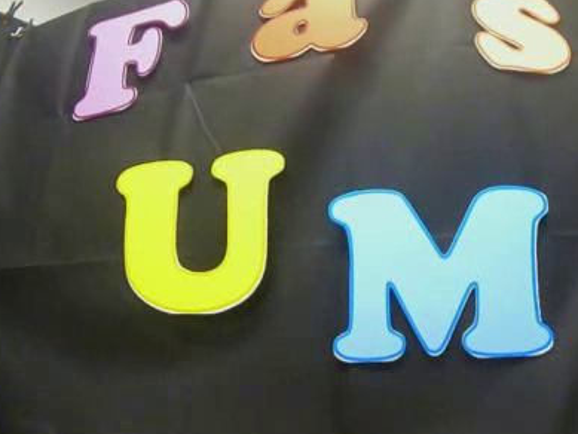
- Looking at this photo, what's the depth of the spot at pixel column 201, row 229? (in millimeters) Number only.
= 878
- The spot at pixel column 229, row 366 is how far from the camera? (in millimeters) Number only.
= 798
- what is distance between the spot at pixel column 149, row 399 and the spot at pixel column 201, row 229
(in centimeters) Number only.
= 36.9
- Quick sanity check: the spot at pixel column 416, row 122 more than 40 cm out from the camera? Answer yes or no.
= yes
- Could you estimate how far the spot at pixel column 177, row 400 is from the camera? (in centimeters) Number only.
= 80.5
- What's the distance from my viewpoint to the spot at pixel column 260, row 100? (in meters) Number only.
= 0.925
